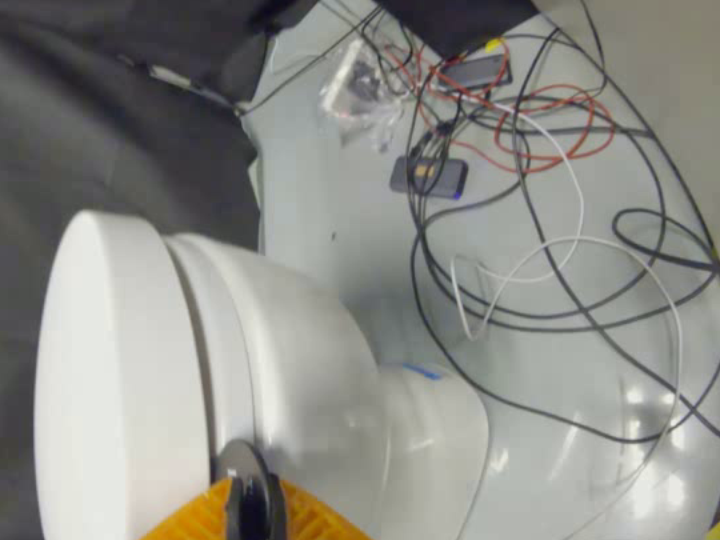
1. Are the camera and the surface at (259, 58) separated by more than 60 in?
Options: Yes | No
No
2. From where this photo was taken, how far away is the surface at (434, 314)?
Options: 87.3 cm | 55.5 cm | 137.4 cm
55.5 cm
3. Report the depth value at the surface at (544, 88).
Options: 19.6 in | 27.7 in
19.6 in
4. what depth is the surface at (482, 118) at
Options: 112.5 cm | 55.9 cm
55.9 cm
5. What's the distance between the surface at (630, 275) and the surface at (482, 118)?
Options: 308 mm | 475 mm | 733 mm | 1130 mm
308 mm
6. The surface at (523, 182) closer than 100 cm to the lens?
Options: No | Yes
Yes
